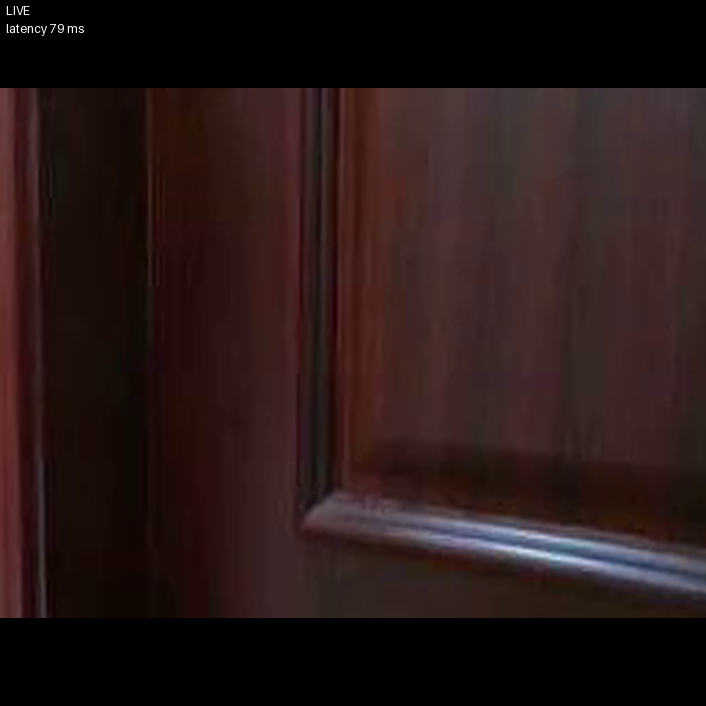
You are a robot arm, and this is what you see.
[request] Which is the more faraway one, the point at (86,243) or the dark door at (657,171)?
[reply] point at (86,243)
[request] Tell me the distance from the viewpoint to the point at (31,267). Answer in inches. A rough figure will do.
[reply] 20
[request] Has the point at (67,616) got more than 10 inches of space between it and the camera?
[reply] Yes
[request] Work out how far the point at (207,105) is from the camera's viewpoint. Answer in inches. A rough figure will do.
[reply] 22
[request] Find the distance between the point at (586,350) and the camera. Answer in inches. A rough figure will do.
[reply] 18
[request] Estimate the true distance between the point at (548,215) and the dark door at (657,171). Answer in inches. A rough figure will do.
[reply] 2
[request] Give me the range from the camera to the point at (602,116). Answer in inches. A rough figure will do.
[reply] 18
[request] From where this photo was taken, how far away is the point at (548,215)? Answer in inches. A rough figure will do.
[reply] 19
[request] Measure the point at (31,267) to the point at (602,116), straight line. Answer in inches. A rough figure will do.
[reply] 12
